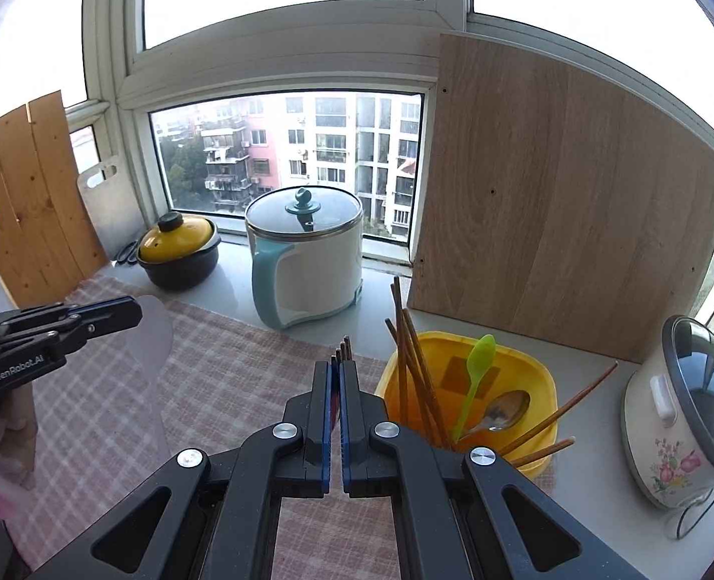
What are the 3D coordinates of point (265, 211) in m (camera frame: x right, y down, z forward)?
(-0.127, -0.110, 0.407)

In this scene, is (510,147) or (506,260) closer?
(510,147)

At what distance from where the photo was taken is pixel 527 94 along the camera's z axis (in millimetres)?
281

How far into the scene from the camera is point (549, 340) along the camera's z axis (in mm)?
429

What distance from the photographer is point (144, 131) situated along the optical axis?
53.8 cm

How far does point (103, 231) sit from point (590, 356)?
3.350ft

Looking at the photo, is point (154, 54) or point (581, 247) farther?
point (154, 54)

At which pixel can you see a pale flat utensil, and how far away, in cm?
(156, 328), 16.8 cm

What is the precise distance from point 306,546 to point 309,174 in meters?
0.58

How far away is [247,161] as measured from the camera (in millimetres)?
572

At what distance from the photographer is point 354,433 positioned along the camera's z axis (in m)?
0.08

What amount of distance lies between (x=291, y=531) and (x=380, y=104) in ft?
1.92

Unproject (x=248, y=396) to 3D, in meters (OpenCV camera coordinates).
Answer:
(-0.132, 0.131, 0.346)

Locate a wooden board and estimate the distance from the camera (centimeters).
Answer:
(561, 218), 34.1 centimeters

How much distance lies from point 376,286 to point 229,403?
0.998 ft

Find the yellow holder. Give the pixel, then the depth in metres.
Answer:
(536, 373), 0.227 metres

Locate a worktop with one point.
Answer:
[586,498]

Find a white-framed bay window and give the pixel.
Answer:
(286, 83)

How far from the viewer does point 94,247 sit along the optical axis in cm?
51.5

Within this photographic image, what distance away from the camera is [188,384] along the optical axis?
34.8 cm

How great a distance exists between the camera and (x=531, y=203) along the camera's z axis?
34.9 centimetres

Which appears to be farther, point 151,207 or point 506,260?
point 151,207
